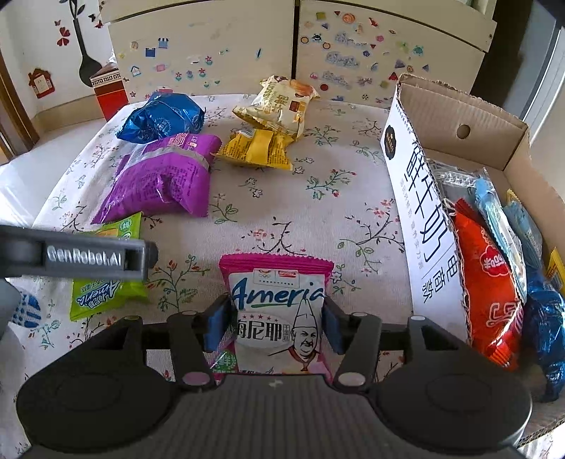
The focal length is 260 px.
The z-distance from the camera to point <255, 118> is 9 in.
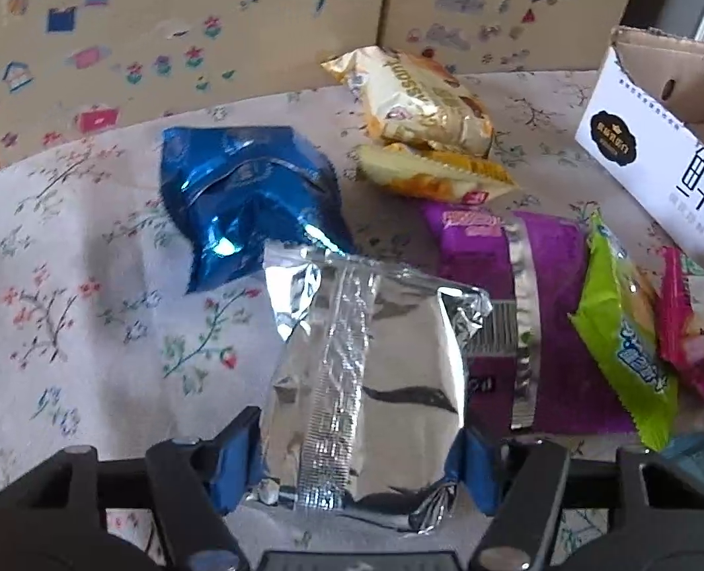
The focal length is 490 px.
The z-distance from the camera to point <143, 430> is 6 in.
